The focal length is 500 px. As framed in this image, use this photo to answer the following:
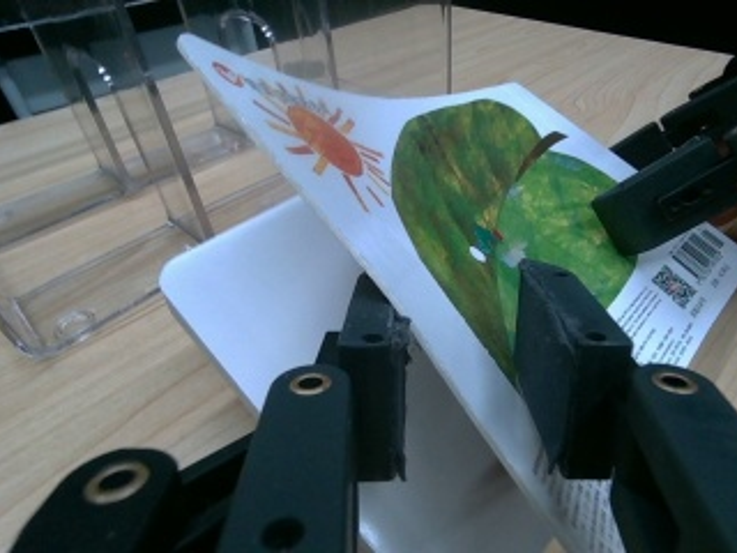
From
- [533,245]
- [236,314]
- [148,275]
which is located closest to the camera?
[236,314]

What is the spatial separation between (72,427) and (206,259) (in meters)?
0.09

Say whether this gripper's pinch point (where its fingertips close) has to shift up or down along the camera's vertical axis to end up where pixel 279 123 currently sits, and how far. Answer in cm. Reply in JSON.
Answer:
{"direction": "up", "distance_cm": 4.1}

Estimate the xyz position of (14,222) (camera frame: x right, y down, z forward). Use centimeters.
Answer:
(-18.9, -2.9, 28.5)

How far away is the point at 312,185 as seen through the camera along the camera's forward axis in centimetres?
10.1

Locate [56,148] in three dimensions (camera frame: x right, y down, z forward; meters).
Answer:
(-0.211, -0.087, 0.359)

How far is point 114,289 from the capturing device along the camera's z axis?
233 mm

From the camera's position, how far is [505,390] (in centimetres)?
9.5

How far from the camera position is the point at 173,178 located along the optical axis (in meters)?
0.22

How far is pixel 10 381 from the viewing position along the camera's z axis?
0.20 metres

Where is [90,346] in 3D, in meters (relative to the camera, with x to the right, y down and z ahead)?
(-0.109, 0.028, 0.207)

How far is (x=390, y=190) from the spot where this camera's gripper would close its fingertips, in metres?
0.04

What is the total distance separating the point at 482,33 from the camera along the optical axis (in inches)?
19.61

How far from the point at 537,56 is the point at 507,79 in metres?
0.07

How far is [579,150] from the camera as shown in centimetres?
20.1

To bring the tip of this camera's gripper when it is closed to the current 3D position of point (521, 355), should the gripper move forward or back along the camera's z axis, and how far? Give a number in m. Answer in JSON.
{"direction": "back", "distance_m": 0.017}

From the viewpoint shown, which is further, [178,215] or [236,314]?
[178,215]

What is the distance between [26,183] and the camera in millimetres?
324

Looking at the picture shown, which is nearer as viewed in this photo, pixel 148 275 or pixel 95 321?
pixel 95 321

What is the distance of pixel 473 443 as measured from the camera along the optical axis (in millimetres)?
126

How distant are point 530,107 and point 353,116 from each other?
9.9cm

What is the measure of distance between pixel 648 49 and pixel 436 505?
47.1 cm

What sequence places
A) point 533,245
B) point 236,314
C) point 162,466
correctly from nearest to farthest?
point 162,466, point 236,314, point 533,245

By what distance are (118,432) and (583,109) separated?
0.33 metres

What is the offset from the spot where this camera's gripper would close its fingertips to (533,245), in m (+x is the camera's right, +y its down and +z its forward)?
(0.033, -0.017, 0.042)

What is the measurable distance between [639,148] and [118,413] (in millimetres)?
236

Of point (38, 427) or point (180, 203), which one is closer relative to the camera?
point (38, 427)
